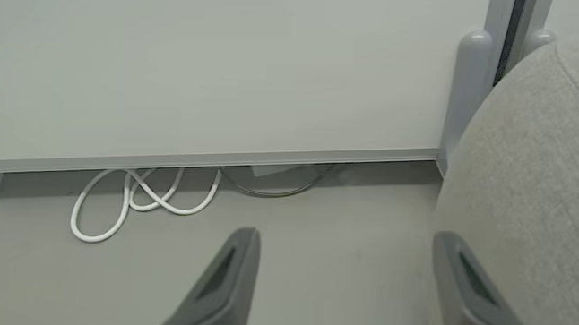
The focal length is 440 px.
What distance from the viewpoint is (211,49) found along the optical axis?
1.725 ft

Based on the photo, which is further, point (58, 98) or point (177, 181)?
point (177, 181)

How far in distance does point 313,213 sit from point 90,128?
30.4cm

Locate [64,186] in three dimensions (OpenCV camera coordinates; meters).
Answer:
(-0.337, 0.039, 0.708)

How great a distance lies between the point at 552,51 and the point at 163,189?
21.96 inches

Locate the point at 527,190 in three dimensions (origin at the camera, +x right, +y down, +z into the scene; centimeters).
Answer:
(11.1, 1.2, 19.2)

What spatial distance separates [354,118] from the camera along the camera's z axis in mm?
570

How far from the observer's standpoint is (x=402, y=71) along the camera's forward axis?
0.53 meters

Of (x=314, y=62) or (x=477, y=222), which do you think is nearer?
(x=477, y=222)

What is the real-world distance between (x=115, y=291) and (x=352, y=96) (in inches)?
14.59

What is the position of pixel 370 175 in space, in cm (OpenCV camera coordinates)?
(12.7, 2.0, 68.8)

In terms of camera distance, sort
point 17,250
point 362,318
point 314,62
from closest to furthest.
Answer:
point 362,318 < point 314,62 < point 17,250

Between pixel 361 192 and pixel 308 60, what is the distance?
223 mm

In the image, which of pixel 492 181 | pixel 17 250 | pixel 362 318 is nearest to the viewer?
pixel 492 181

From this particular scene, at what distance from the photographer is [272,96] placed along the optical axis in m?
0.56

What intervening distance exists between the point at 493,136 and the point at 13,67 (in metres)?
0.53

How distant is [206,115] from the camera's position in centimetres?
57.6

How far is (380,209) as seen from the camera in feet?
2.04

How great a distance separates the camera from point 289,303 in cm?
50.3

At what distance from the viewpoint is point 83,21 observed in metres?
0.51

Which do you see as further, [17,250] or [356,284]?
[17,250]

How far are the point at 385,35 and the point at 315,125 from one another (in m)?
0.14

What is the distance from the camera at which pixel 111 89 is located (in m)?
0.56
